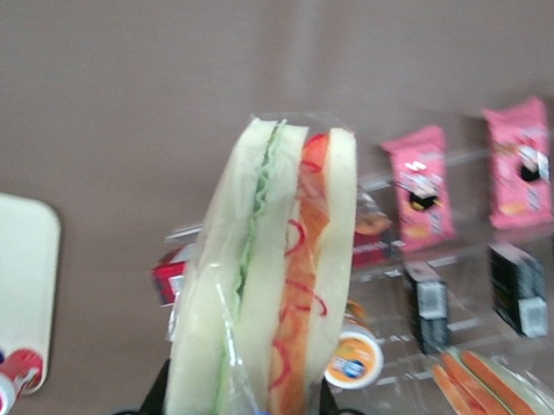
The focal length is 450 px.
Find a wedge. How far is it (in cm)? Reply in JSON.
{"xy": [264, 316], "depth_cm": 13.1}
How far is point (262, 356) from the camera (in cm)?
12.5
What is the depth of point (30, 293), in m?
0.582
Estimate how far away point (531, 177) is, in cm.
44.6
